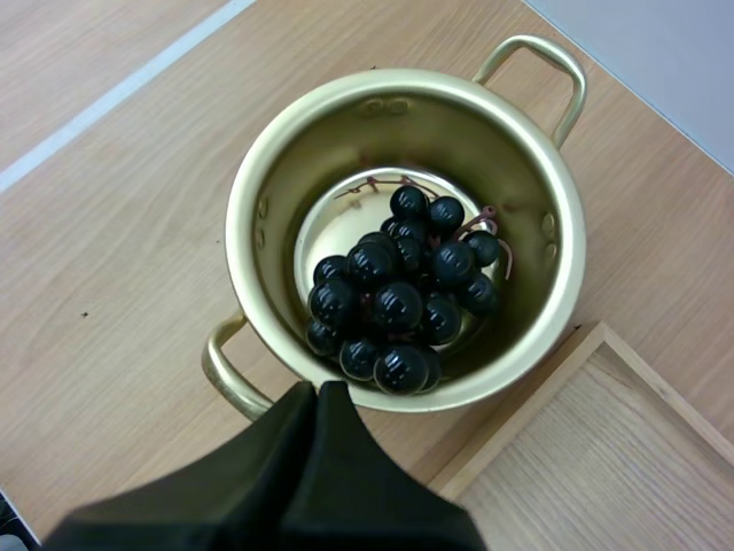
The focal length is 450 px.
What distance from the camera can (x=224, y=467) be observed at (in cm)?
6.7

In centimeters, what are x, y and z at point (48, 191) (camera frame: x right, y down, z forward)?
(-20.3, -5.6, 27.8)

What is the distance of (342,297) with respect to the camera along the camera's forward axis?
18.4cm

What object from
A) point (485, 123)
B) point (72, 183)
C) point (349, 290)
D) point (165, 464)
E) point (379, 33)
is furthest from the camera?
point (379, 33)

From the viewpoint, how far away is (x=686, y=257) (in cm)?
27.3

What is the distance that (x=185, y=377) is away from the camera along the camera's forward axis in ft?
0.83

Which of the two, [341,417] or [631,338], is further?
[631,338]

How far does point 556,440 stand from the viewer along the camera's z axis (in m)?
0.24

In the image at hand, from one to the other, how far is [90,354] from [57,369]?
19 millimetres

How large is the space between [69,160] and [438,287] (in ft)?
0.83

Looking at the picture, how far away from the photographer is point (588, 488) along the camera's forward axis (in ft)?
0.77

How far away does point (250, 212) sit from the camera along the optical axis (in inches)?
8.04

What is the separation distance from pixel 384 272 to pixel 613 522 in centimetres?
18.4

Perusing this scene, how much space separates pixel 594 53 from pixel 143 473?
38.9cm

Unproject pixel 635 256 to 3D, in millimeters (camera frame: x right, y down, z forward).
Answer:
(165, -14, 273)

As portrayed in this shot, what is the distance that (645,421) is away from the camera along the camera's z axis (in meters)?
0.24

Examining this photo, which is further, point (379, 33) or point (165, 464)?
point (379, 33)

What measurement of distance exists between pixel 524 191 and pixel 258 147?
0.13 meters

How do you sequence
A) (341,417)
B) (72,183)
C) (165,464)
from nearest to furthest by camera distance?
(341,417) → (165,464) → (72,183)

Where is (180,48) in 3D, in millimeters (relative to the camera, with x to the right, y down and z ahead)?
(-130, -158, 301)

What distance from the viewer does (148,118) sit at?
0.949ft

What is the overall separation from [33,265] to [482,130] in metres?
0.27

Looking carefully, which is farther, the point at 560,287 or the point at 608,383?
the point at 608,383
